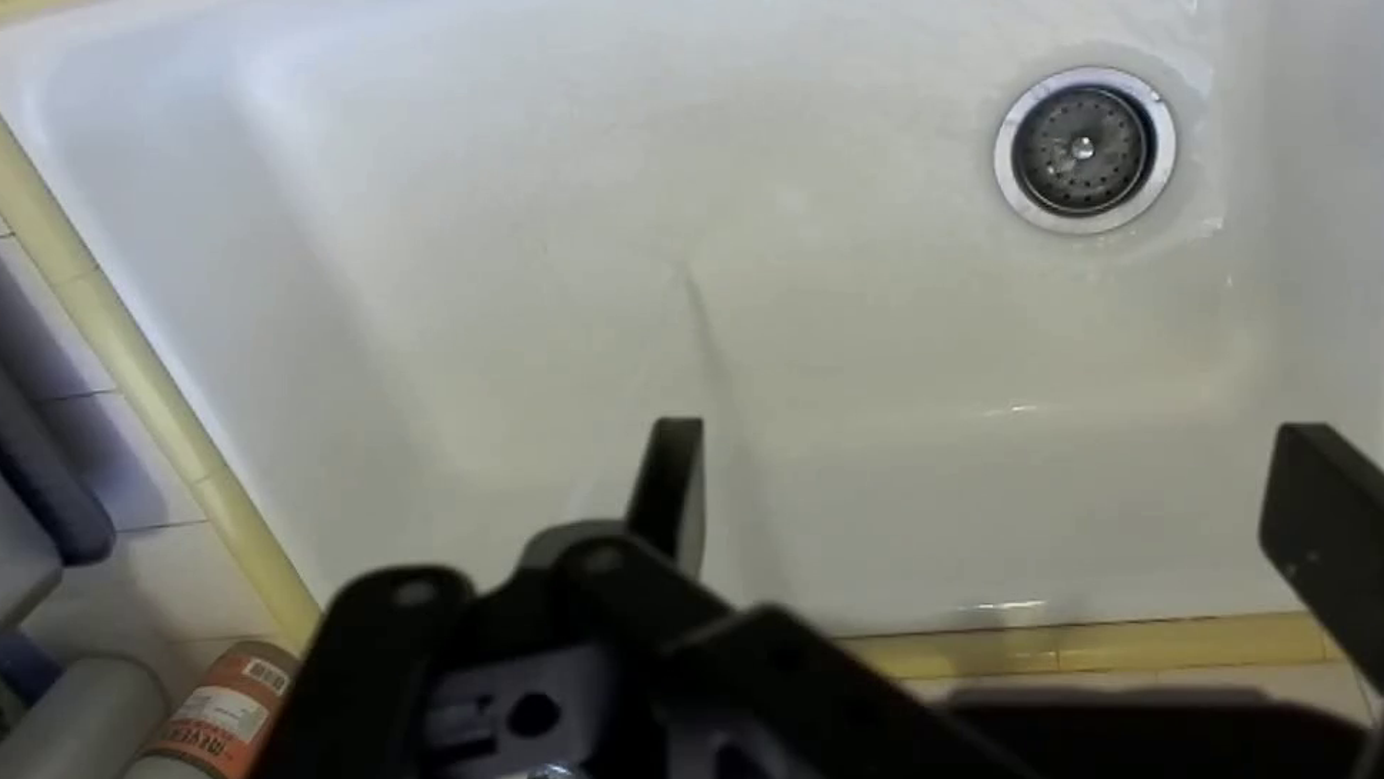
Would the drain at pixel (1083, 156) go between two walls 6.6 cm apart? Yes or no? no
